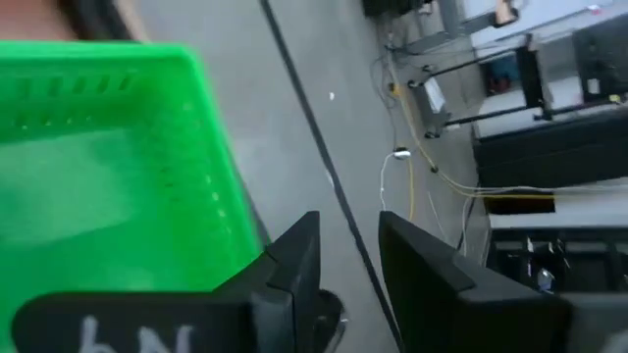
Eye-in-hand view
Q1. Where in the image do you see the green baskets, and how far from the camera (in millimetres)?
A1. [109, 158], 153 millimeters

